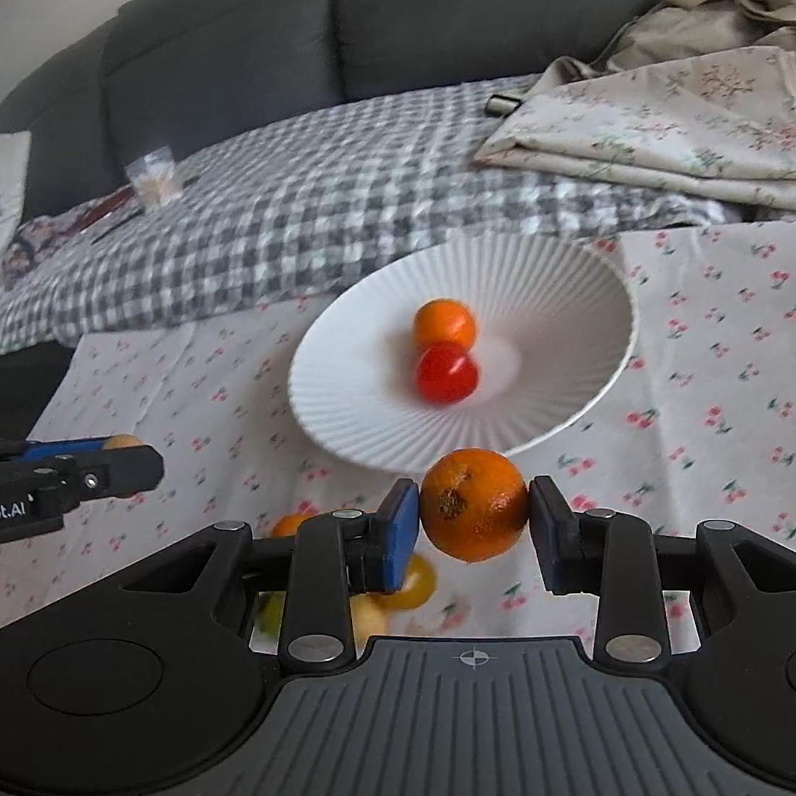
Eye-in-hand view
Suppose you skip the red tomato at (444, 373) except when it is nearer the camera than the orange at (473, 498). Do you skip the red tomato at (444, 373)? Yes.
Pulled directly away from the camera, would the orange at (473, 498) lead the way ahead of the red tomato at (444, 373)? No.
